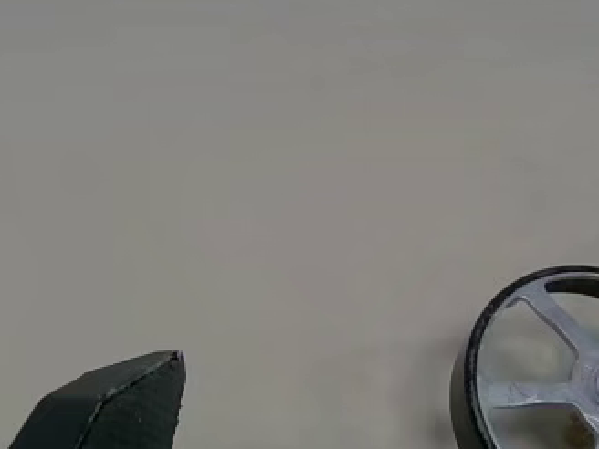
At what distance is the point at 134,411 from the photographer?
82mm

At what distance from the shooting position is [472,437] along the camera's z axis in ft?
0.517

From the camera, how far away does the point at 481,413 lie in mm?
160

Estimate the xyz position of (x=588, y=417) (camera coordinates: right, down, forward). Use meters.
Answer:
(0.069, 0.045, 0.162)

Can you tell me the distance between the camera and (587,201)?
0.875 ft

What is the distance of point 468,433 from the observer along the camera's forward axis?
0.160m

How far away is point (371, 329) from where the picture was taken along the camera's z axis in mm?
210

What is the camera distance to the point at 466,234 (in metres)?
0.250

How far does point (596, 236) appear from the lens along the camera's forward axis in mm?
250

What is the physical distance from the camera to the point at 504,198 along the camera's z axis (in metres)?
0.269

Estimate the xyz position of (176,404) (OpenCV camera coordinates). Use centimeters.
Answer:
(-1.7, 2.5, 9.9)
